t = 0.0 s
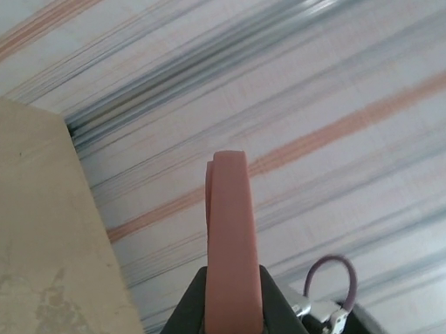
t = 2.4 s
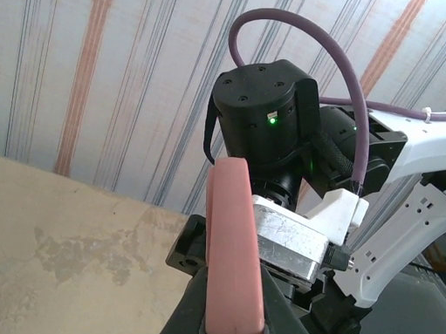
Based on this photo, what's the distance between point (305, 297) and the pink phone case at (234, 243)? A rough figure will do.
approximately 16 centimetres
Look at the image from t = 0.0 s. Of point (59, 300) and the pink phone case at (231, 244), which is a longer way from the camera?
point (59, 300)
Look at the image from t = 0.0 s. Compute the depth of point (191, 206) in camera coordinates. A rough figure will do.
approximately 73 centimetres
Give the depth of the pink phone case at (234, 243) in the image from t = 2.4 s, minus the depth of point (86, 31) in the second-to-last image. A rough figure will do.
-44 centimetres
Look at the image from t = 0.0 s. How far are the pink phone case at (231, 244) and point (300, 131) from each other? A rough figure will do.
approximately 64 centimetres
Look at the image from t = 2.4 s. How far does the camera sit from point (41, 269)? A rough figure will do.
approximately 50 centimetres
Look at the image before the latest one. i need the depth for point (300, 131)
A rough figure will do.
approximately 69 centimetres
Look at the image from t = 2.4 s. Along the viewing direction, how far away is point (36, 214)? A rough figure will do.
approximately 58 centimetres
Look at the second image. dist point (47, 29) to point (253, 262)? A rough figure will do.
approximately 69 centimetres
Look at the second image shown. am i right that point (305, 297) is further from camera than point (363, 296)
no
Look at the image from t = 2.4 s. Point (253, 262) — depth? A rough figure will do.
approximately 8 centimetres
